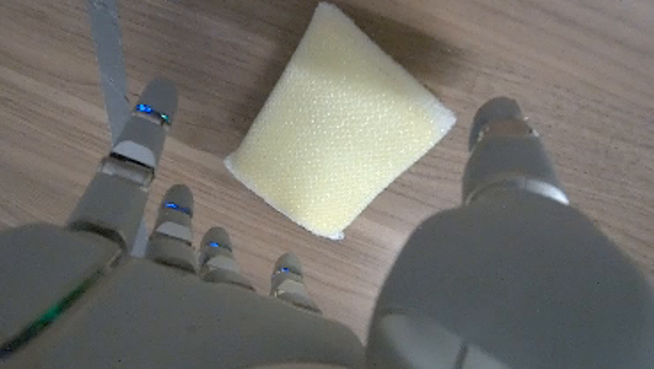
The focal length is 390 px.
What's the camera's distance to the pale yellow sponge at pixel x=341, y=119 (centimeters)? The camera is separated from the pale yellow sponge at pixel x=341, y=119 by 17.7 centimeters.
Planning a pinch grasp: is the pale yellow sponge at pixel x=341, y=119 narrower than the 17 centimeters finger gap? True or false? true
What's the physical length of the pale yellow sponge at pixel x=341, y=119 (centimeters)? Measured end to end, the pale yellow sponge at pixel x=341, y=119 is approximately 9.7 centimeters.
